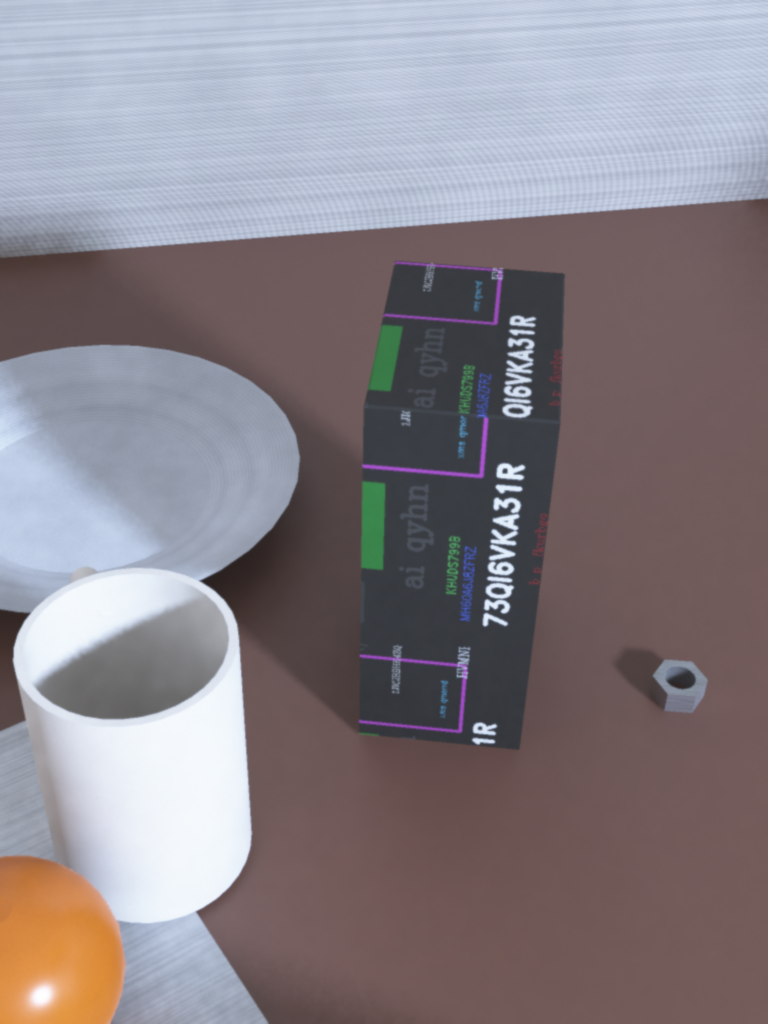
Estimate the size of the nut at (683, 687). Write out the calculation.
Real size ≈ 2.1 cm
Opposite edges: (651, 681), (704, 691)
Apparent size = √((704 - 651)² + (691 - 681)²) = 54 px
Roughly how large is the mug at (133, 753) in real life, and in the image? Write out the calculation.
Real size ≈ 12.3 cm
Opposite edges: (121, 569), (144, 922)
Apparent size = √((144 - 121)² + (922 - 569)²) = 354 px
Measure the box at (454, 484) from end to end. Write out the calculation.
Real size ≈ 18.4 cm
Opposite edges: (429, 740), (476, 267)
Apparent size = √((476 - 429)² + (740 - 267)²) = 475 px
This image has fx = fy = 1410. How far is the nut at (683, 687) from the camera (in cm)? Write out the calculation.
Depth = focal length × real size / apparent size = 1410 × 2.1 / 54 = 54.8 cm
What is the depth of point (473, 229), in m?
0.874
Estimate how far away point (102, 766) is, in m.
0.434
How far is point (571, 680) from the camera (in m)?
0.583
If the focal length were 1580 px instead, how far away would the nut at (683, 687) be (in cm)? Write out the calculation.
Depth = focal length × real size / apparent size = 1580 × 2.1 / 54 = 61.4 cm
